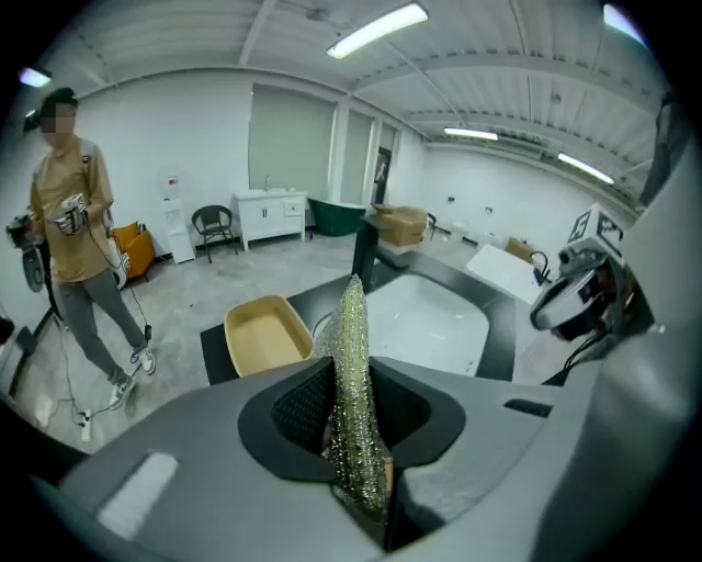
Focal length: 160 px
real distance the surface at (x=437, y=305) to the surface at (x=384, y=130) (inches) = 184
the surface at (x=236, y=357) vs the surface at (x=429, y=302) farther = surface at (x=429, y=302)
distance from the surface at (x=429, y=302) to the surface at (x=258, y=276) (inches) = 70
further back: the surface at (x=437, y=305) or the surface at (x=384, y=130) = surface at (x=384, y=130)
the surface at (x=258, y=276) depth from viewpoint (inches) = 68
